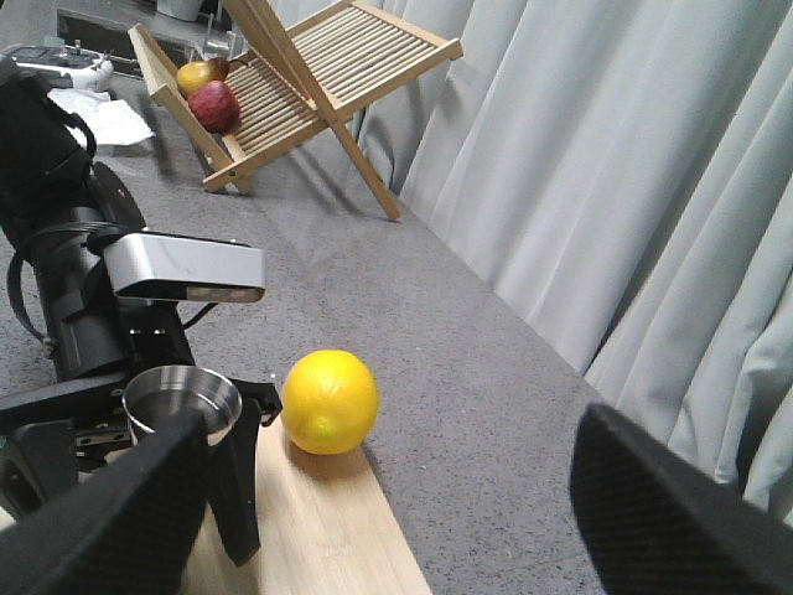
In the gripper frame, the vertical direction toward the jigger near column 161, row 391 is down.
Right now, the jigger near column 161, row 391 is 20.3 cm from the gripper tips.
